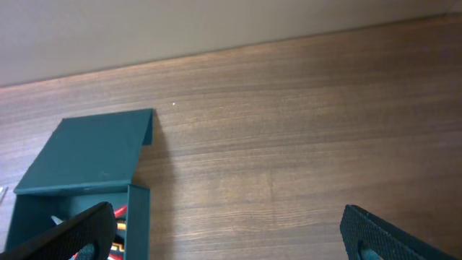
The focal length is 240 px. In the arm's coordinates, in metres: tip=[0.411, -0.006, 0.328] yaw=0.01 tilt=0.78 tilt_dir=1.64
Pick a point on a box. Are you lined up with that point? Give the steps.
Box: pixel (79, 173)
Spot straight below the gripper: (239, 216)
Gap right in the picture ≈ -0.266 m
Gap up in the picture ≈ 0.064 m
Picture right, in the arm's axes = (cos(yaw), sin(yaw)) = (cos(0.01), sin(0.01)) = (1.000, 0.010)
Picture up, in the arm's axes = (-sin(yaw), cos(yaw)) = (-0.010, 1.000)
Move = gap right · picture right + gap up · picture up = -0.266 · (1.000, 0.010) + 0.064 · (-0.010, 1.000) = (-0.267, 0.061) m
Goal = tip + move = (0.411, -0.006) + (-0.267, 0.061) = (0.144, 0.055) m
Distance to move = √((-0.267)² + 0.061²) = 0.274 m
Lined up (within 0.02 m)? 0.274 ≥ 0.02, so no
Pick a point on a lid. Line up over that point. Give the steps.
Lid: pixel (87, 158)
Spot straight below the gripper: (239, 216)
Gap right in the picture ≈ -0.267 m
Gap up in the picture ≈ 0.093 m
Picture right, in the arm's axes = (cos(yaw), sin(yaw)) = (cos(0.01), sin(0.01)) = (1.000, 0.010)
Picture up, in the arm's axes = (-sin(yaw), cos(yaw)) = (-0.010, 1.000)
Move = gap right · picture right + gap up · picture up = -0.267 · (1.000, 0.010) + 0.093 · (-0.010, 1.000) = (-0.268, 0.090) m
Goal = tip + move = (0.411, -0.006) + (-0.268, 0.090) = (0.143, 0.084) m
Distance to move = √((-0.268)² + 0.090²) = 0.283 m
Lined up to begin with (within 0.02 m)? 0.283 ≥ 0.02, so no
